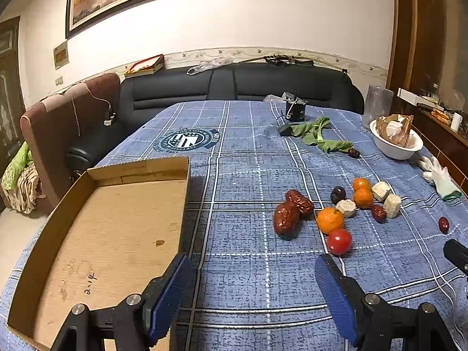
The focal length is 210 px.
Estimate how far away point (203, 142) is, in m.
0.439
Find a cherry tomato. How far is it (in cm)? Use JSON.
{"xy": [338, 240], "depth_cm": 21.3}
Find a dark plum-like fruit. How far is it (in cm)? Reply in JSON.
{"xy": [338, 195], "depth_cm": 28.5}
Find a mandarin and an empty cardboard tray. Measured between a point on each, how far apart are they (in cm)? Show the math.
Mandarin: at (329, 220), depth ≈ 23.7 cm
Empty cardboard tray: at (94, 210), depth ≈ 25.8 cm
Gap in the image plane ≈ 33.9 cm
Depth gap = 25.8 − 23.7 = 2.1 cm
Straight-line distance = √(gap in the image plane² + depth gap²) = √(33.9² + 2.1²) = 34.0 cm
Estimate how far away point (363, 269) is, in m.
0.209
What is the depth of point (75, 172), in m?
1.048
